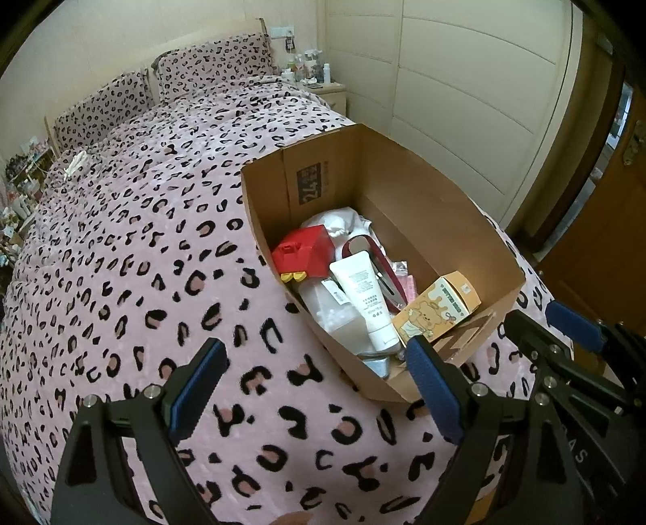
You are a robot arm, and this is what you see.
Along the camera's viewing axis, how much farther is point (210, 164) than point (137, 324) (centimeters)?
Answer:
22.8
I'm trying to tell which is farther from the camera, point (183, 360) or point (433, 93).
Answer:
point (433, 93)
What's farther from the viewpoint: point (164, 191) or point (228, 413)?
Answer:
point (164, 191)
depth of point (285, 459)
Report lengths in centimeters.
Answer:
21.3
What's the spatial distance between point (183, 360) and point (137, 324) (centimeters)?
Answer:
10.5
